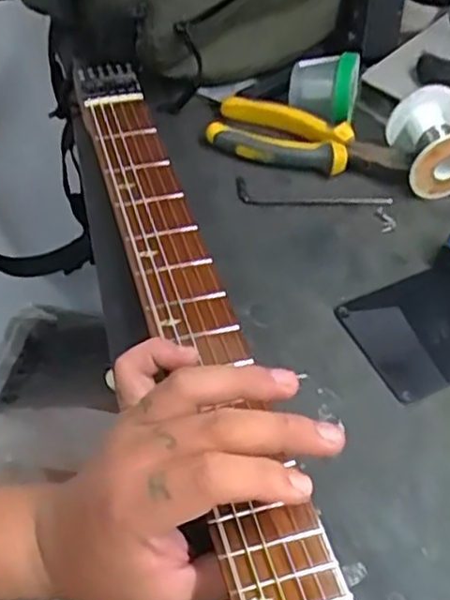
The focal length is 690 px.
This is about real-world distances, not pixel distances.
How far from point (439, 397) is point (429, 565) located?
0.110 m

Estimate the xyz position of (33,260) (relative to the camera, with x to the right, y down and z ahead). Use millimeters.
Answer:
(-237, -46, 863)

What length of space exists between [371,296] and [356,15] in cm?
25.5

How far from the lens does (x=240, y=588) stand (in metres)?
0.294

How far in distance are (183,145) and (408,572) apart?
349mm

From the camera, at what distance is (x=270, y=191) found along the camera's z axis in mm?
536

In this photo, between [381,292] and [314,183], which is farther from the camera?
[314,183]

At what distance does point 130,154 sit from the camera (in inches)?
19.19

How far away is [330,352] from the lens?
17.54 inches

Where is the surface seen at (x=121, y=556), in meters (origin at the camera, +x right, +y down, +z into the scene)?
(-0.047, 0.117, 0.299)

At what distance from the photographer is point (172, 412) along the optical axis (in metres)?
0.318

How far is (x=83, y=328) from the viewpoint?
0.931 meters

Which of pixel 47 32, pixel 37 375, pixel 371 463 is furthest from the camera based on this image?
pixel 37 375

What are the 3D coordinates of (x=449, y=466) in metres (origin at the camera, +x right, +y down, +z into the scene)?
(0.132, 0.099, 0.405)

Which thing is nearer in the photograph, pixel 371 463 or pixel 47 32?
pixel 371 463

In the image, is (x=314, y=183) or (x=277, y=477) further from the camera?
(x=314, y=183)

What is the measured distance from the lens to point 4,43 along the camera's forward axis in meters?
0.653

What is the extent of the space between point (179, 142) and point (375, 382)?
0.243 meters

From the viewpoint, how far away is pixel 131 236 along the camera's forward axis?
0.431 m

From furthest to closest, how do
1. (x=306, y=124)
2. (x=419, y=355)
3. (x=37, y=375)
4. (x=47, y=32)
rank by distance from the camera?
(x=37, y=375) > (x=47, y=32) > (x=306, y=124) > (x=419, y=355)

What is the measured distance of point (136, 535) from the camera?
0.292 metres

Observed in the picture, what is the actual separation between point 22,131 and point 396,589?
2.001 ft

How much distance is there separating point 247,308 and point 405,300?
10.7 cm
